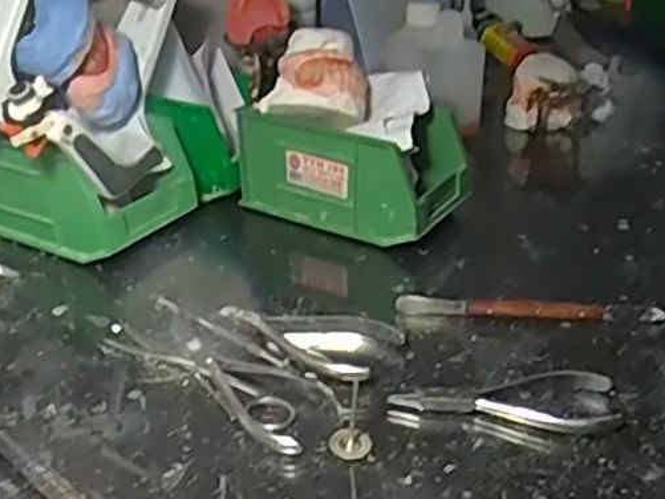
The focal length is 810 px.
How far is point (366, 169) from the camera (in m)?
0.625
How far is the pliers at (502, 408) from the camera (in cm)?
45.7
